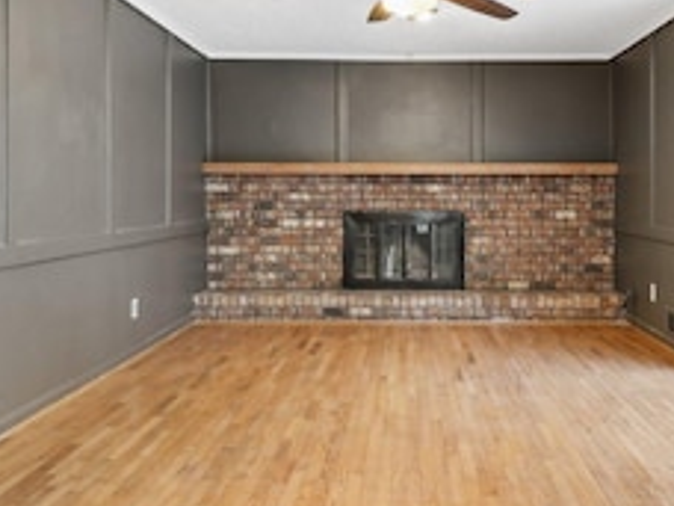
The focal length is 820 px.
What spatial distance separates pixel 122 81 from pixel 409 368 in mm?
2658

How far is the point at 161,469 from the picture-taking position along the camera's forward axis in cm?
348

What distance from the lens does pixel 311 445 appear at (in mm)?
3753

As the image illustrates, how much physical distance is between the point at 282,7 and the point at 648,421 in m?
3.62

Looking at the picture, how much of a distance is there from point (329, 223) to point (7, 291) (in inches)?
156

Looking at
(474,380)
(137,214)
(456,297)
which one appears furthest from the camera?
(456,297)

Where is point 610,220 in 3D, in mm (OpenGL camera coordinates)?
(2569, 307, -7455)

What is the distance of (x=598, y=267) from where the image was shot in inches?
295

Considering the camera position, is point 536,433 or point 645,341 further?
point 645,341

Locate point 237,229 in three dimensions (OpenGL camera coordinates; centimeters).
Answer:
(-87, 23, -774)

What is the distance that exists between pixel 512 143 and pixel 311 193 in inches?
76.0

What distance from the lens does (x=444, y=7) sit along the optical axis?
219 inches

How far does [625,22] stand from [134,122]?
3.67 m

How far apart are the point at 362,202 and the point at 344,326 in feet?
4.04

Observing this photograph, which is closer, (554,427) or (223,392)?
(554,427)

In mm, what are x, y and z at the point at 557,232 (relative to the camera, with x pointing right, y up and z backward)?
(2078, 198, -7510)

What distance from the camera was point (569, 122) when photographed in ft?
24.6

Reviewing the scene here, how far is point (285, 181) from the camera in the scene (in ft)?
25.2

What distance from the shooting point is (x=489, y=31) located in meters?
6.35

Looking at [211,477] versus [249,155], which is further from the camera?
[249,155]

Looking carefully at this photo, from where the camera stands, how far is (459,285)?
7.63 meters

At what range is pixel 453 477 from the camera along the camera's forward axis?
10.7 feet

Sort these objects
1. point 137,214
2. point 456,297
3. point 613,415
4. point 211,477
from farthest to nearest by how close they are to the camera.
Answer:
point 456,297, point 137,214, point 613,415, point 211,477
